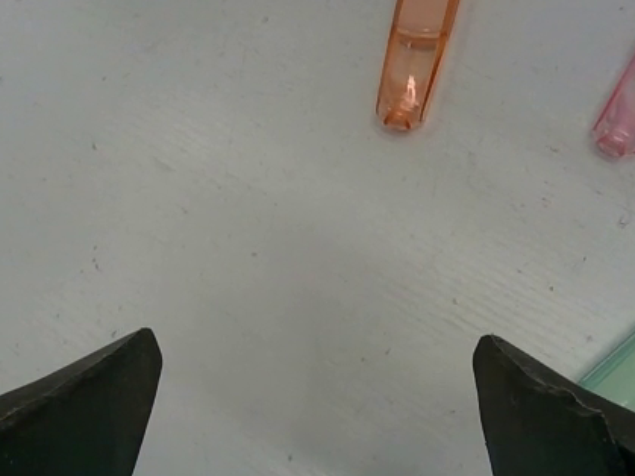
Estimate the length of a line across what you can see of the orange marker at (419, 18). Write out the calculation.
Real span ≈ 2.5 cm
Edges: (394, 13), (451, 25)
Span in the image = √((451 - 394)² + (25 - 13)²) = 58 px
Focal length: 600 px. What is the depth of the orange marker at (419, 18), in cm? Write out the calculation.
Depth = focal length · real span / span in the image = 600 · 2.5 / 58 = 25.9 cm
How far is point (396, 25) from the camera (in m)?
0.251
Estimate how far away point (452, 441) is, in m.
0.231
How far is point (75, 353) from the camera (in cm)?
26.4
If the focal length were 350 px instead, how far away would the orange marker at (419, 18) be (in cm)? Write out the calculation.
Depth = focal length · real span / span in the image = 350 · 2.5 / 58 = 15.1 cm
